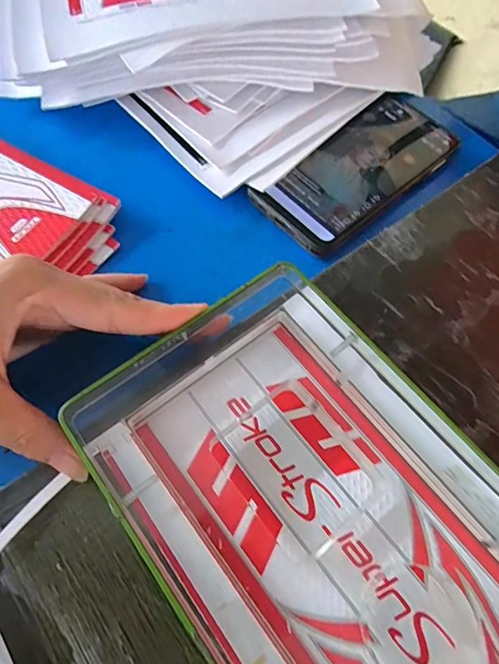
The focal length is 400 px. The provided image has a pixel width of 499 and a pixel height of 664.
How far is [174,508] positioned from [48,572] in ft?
0.189

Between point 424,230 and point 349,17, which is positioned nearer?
point 424,230

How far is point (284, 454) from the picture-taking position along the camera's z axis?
193 mm

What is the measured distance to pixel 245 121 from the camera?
29.6 cm

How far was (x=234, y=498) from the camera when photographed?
0.179 metres

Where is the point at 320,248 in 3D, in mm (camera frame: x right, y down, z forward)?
(47, -55, 266)

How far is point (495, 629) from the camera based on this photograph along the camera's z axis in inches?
6.32

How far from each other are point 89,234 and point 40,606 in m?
0.199

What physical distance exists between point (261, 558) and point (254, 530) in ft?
0.036

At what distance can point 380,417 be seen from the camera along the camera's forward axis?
0.193 meters

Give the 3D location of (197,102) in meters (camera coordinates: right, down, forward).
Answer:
(-0.038, -0.170, 0.300)

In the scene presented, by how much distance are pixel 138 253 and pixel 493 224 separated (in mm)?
233

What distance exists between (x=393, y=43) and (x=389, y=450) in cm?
30.7

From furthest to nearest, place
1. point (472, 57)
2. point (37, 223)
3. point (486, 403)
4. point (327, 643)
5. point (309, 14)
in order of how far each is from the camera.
point (472, 57)
point (309, 14)
point (37, 223)
point (486, 403)
point (327, 643)

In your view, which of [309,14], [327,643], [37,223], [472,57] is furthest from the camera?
[472,57]

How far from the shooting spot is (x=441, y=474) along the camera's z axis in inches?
7.13

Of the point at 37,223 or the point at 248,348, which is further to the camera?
the point at 37,223

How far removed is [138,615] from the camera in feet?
0.541

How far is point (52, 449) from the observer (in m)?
0.176

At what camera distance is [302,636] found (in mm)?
158

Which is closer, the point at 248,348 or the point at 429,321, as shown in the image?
the point at 248,348

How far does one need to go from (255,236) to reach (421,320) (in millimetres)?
119

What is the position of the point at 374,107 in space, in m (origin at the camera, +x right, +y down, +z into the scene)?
(0.101, -0.182, 0.327)
